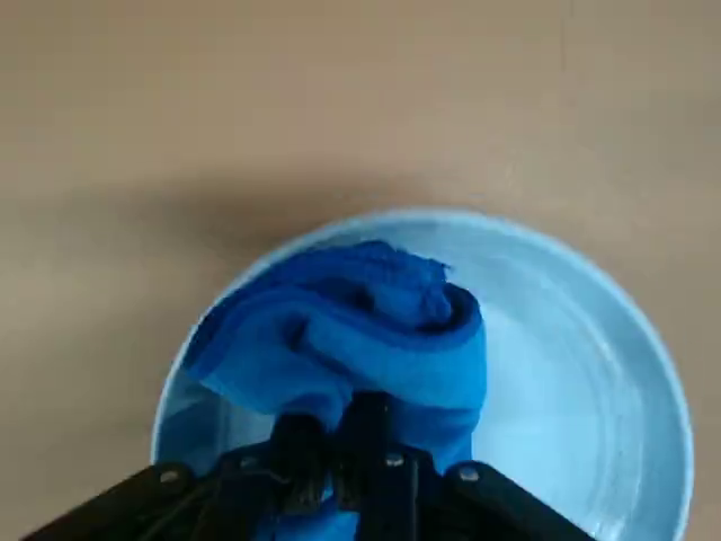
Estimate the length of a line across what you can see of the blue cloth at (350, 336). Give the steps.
Physical span ≈ 6.3 cm
Edge pixels: (322, 422), (381, 242)
Apparent span = √((381 − 322)² + (422 − 242)²) = 189 px
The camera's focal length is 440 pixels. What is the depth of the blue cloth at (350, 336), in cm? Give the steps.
Depth = focal length × physical span ÷ apparent span = 440 × 6.3 ÷ 189 = 14.7 cm
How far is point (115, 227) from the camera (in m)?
0.174
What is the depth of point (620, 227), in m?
0.172
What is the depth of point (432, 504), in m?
0.094
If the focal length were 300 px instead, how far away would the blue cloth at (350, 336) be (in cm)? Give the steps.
Depth = focal length × physical span ÷ apparent span = 300 × 6.3 ÷ 189 = 10.0 cm
